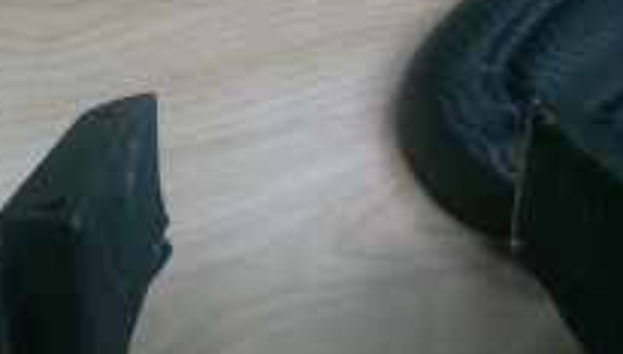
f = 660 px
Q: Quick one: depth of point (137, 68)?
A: 20 cm
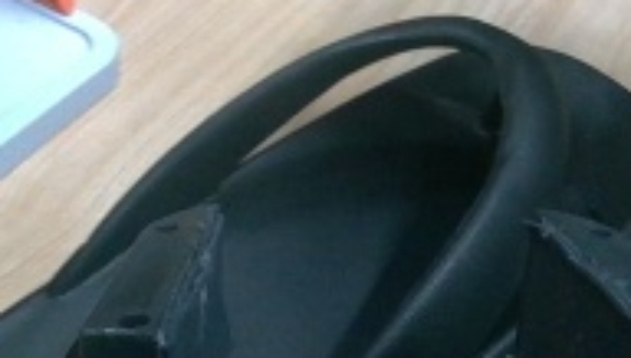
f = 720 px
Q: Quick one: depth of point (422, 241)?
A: 21 cm
